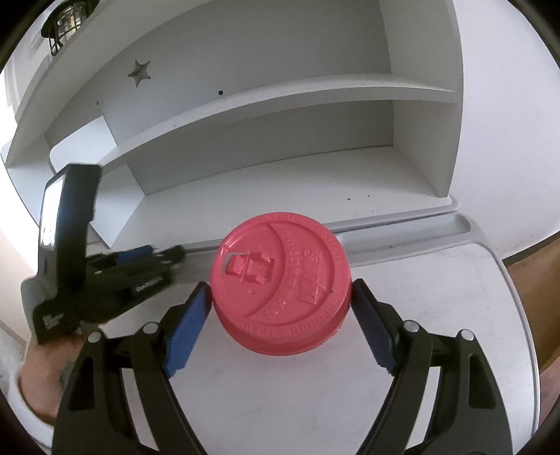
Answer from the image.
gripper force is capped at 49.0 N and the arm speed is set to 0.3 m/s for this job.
How much distance separates the camera from the red plastic cup lid @ (282,287)?
100 millimetres
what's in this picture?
a round red lid-like object held up by a black gripper in front of a white desk with a curved shelf.
How far back from the lens is the white desk @ (420,315)?
120 millimetres
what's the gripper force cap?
49.0 N
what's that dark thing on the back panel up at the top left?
it's a small star shape.
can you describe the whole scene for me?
two black gripper fingers reach in from the bottom and meet at a round red plastic piece. behind it is a white desk or shelf unit with a curved upper shelf and a star shape on its back panel. on the left, a blurry hand is holding a black device.
Which is the closer of the two, pixel (250,141) or pixel (307,311)?
pixel (307,311)
